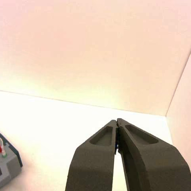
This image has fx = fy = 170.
Question: Where along the depth axis is the spot at (x=22, y=14), counting from the camera (inches)?
Answer: Roughly 25.6 inches.

Question: Could you estimate how far the spot at (x=151, y=93) is from the camera (inches)?
Answer: Maybe 28.9 inches.

Question: distance from camera to the spot at (x=68, y=19) (inches)?
Answer: About 24.8 inches.

Question: How far is the spot at (x=150, y=41) from where the picture was taken (inches)?
Answer: 24.3 inches from the camera.

Question: The spot at (x=168, y=41) to the spot at (x=151, y=93), how far (inches)?
Answer: Best guess: 9.0 inches.

Question: Looking at this photo, what's the depth of the spot at (x=179, y=104) (inches)?
Answer: Close to 25.6 inches.

Question: What's the 3D distance the spot at (x=158, y=80) to the spot at (x=179, y=104) (inches)?
Answer: Estimated: 5.1 inches.

